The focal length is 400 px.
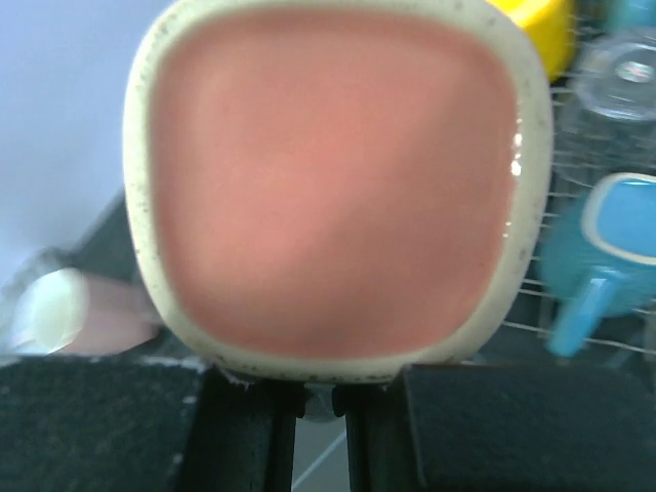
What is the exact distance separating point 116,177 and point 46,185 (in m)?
0.087

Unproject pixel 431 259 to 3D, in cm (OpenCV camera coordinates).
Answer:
(1.6, 0.2, 6.4)

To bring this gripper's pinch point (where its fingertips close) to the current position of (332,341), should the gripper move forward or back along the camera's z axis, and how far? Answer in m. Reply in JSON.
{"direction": "back", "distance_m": 0.083}

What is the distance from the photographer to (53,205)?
1.811 ft

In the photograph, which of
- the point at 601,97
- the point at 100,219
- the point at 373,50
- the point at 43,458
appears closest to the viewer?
the point at 43,458

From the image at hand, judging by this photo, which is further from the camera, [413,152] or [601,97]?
[601,97]

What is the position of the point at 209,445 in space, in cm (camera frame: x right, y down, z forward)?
(-1.1, 1.8, 3.6)

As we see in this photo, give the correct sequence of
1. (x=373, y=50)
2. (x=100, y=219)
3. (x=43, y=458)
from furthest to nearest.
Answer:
(x=100, y=219) → (x=373, y=50) → (x=43, y=458)

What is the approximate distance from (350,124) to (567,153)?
34.3 cm

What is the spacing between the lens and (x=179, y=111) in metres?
0.061

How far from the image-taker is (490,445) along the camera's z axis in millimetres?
30

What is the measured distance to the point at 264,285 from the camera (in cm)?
6.3

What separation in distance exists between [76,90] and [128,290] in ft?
0.833

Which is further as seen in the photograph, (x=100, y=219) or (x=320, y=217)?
(x=100, y=219)

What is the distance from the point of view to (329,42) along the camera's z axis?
0.060m

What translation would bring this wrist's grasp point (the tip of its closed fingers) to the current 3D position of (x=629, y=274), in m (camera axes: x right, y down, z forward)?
(0.166, -0.002, 0.067)

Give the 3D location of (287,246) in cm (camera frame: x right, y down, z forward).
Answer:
(-0.7, 0.0, 6.2)

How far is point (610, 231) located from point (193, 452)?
25.0cm

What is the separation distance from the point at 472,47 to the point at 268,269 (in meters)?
0.046

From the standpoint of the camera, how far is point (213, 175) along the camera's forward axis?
0.062 meters

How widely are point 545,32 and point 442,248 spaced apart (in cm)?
31.9

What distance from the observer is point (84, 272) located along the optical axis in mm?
550

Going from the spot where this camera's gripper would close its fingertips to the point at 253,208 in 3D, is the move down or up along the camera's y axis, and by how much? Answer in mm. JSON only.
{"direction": "up", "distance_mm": 24}

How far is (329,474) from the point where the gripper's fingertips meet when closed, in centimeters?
28.0

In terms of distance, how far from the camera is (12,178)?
1.631 ft

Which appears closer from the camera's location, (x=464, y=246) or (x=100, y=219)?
(x=464, y=246)

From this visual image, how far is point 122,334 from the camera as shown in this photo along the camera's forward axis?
420 millimetres
